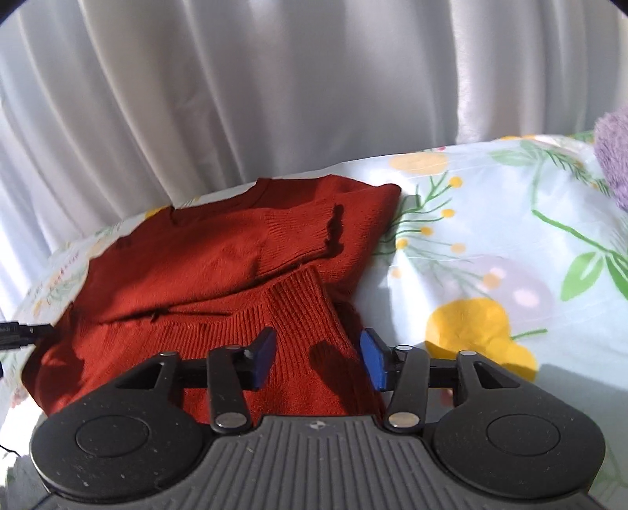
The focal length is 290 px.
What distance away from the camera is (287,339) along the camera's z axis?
6.36 inches

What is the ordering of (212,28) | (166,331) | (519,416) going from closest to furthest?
(519,416) → (166,331) → (212,28)

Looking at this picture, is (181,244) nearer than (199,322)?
No

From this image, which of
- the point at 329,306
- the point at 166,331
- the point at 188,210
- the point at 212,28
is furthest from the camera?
the point at 188,210

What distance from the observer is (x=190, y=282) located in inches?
10.24

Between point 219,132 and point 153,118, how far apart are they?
0.113m

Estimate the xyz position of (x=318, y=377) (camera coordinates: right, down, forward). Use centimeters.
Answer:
(0.1, 5.7, 14.3)

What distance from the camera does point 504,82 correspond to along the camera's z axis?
0.909 ft

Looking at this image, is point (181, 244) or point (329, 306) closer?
point (329, 306)

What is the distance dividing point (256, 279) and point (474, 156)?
257 mm

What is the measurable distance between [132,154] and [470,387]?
57.4 centimetres

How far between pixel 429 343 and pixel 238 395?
0.417ft

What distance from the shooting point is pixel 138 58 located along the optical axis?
28.8 centimetres

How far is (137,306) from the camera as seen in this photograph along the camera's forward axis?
0.261 meters

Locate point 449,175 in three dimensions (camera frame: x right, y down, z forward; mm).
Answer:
(133, -93, 265)

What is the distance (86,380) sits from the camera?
0.198 meters

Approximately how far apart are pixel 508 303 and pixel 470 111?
1.007 ft

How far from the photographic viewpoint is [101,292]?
0.312 meters

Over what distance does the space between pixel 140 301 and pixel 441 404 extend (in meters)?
0.284

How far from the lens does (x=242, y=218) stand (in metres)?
0.302

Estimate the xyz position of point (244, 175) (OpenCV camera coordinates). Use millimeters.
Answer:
(-122, -153, 464)

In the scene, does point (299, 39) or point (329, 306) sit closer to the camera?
point (329, 306)

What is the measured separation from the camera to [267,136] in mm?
411
